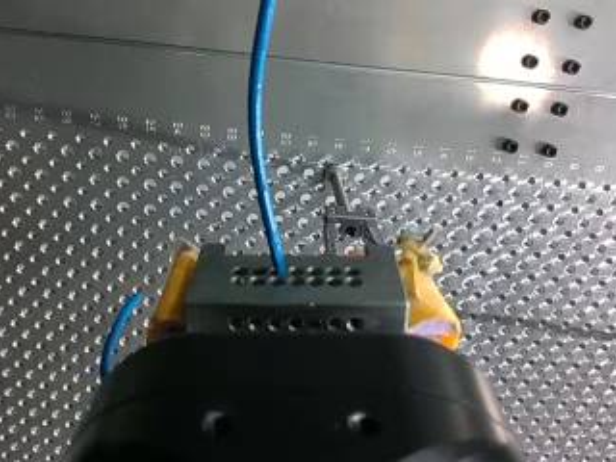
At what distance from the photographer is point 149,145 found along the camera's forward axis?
451 mm

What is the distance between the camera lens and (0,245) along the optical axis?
0.475 m

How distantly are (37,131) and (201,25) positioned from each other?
0.151m

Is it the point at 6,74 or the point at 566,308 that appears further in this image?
the point at 566,308

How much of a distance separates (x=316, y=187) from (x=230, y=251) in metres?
0.090

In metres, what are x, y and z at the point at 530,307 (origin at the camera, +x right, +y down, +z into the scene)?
(0.193, 0.066, 0.507)

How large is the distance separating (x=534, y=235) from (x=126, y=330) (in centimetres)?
35.7

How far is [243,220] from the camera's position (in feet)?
1.552

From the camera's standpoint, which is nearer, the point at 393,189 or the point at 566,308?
the point at 393,189

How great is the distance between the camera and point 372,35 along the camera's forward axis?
430 millimetres

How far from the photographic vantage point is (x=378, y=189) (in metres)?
0.468

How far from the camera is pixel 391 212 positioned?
0.475 meters

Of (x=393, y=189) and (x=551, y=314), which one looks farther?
(x=551, y=314)

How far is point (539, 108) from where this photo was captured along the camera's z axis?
0.449m

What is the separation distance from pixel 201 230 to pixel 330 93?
0.494 ft

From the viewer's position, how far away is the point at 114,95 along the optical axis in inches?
17.26

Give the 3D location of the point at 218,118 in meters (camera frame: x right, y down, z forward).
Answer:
(-0.069, -0.086, 0.446)

